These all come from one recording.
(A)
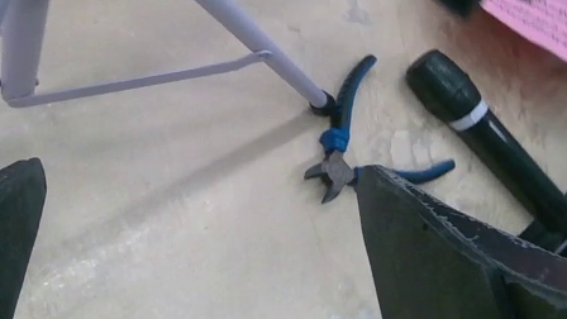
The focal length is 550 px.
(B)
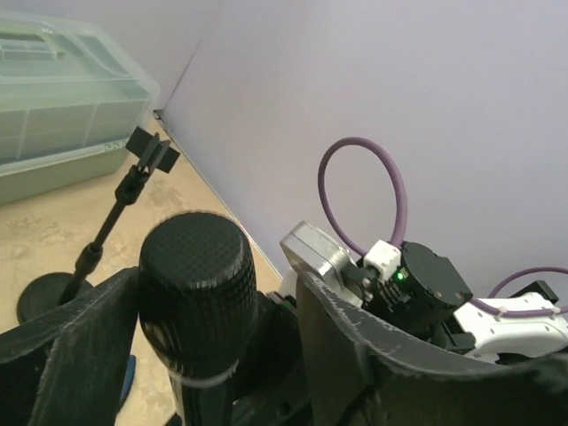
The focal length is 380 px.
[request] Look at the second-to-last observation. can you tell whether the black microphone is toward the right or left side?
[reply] right
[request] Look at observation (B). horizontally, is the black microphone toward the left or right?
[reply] left
